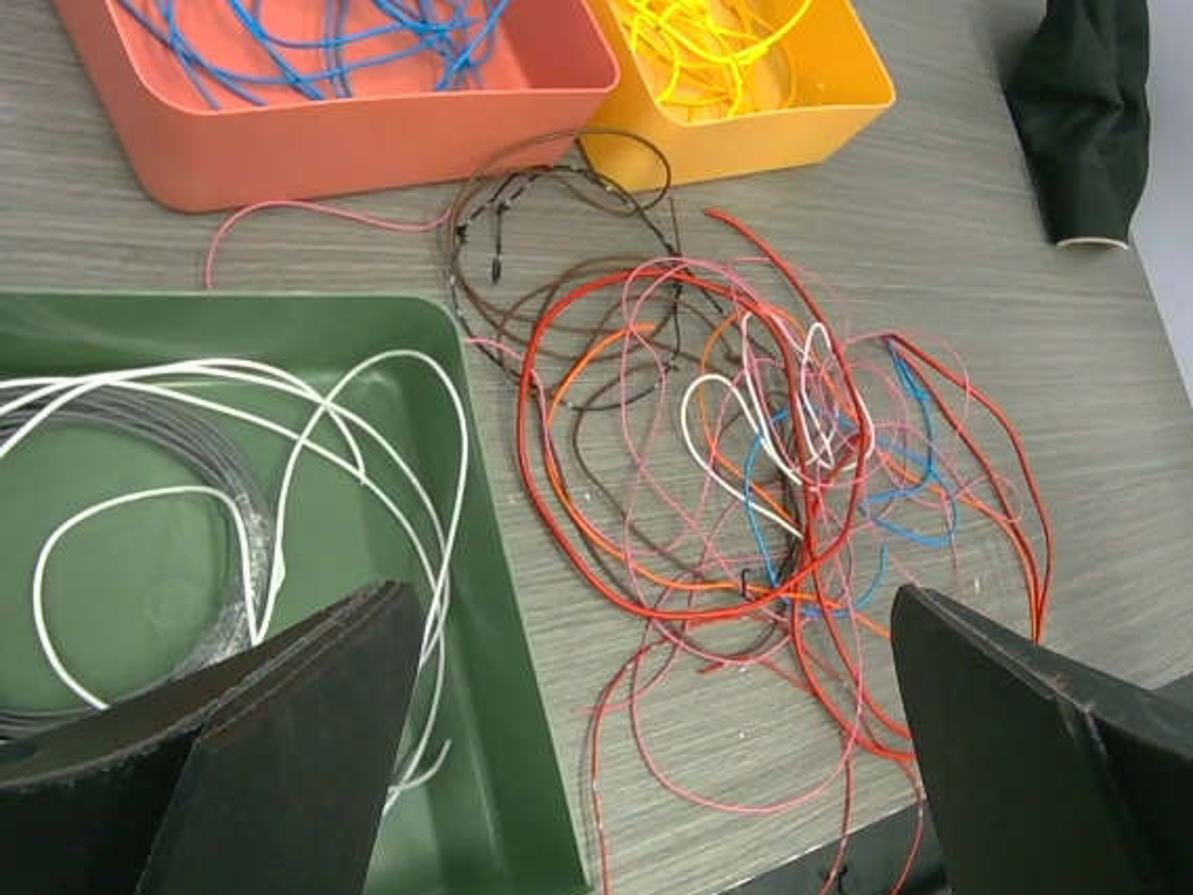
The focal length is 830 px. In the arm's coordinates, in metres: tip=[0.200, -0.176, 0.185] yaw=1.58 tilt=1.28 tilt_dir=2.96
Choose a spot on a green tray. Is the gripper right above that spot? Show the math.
Green tray: pixel (476, 849)
Where the gripper would land: (399, 703)
Error right in the image ≈ 0.032 m
Error up in the image ≈ -0.048 m
Image right, in the arm's axes = (cos(yaw), sin(yaw)) = (cos(1.58), sin(1.58)) = (-0.009, 1.000)
Image up, in the arm's axes = (-sin(yaw), cos(yaw)) = (-1.000, -0.009)
Move = error right × image right + error up × image up = 0.032 × (-0.009, 1.000) + (-0.048) × (-1.000, -0.009) = (0.048, 0.032) m
New position = tip + move = (0.200, -0.176) + (0.048, 0.032) = (0.248, -0.144) m
Length of the move = √(0.048² + 0.032²) = 0.058 m
Lined up (within 0.02 m)? 0.058 ≥ 0.02, so no
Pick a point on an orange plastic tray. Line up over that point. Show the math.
Orange plastic tray: pixel (399, 135)
Where the gripper would land: (399, 703)
Error right in the image ≈ -0.034 m
Error up in the image ≈ 0.198 m
Image right, in the arm's axes = (cos(yaw), sin(yaw)) = (cos(1.58), sin(1.58)) = (-0.009, 1.000)
Image up, in the arm's axes = (-sin(yaw), cos(yaw)) = (-1.000, -0.009)
Move = error right × image right + error up × image up = -0.034 × (-0.009, 1.000) + 0.198 × (-1.000, -0.009) = (-0.198, -0.036) m
New position = tip + move = (0.200, -0.176) + (-0.198, -0.036) = (0.002, -0.212) m
Length of the move = √((-0.198)² + (-0.036)²) = 0.201 m
Lined up before the move (within 0.02 m)? 0.201 ≥ 0.02, so no
